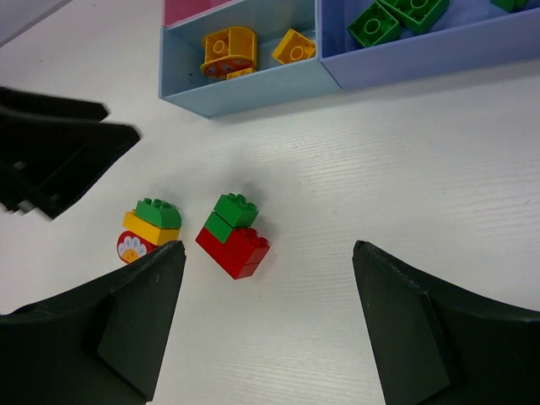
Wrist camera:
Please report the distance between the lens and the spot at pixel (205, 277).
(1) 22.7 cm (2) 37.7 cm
(2)

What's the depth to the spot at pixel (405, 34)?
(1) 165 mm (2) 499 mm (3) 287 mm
(3)

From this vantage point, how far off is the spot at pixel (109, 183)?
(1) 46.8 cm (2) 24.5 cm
(1)

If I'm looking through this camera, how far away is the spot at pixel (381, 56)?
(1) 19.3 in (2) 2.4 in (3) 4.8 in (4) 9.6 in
(4)

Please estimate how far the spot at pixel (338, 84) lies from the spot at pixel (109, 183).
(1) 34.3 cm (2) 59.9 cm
(1)

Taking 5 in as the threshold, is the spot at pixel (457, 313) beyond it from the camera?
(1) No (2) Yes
(1)

